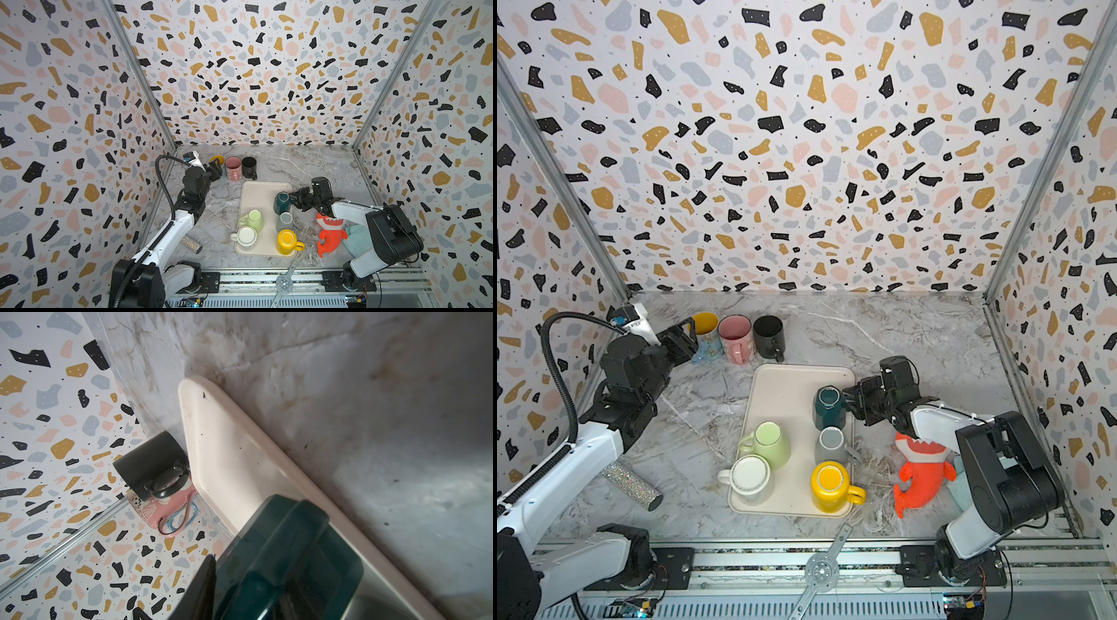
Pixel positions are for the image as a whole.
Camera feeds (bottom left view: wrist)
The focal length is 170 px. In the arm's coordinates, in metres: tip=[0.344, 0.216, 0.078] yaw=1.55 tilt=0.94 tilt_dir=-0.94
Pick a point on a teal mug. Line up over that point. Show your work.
Teal mug: at (288, 552)
Going straight down, the gripper lands at: (304, 492)
Gap right in the image ≈ 0.012 m, after correcting for the viewing angle (in raw pixels, the point is left of the landing spot)
Gap up in the image ≈ 0.025 m, after correcting for the viewing angle (in raw pixels, the point is below the landing spot)
Image right, in the arm's axes = (cos(yaw), sin(yaw)) = (cos(1.55), sin(1.55)) = (0.021, 1.000)
Image up, in the arm's axes = (-sin(yaw), cos(yaw)) = (-1.000, 0.021)
Move = gap right × image right + gap up × image up = 0.012 × (0.021, 1.000) + 0.025 × (-1.000, 0.021) = (-0.025, 0.013) m
Goal = tip + move = (0.344, 0.216) + (-0.025, 0.013) = (0.319, 0.229) m
Distance to move = √((-0.025)² + 0.013²) = 0.028 m
Lined up to begin with (within 0.02 m)? 0.028 ≥ 0.02, so no
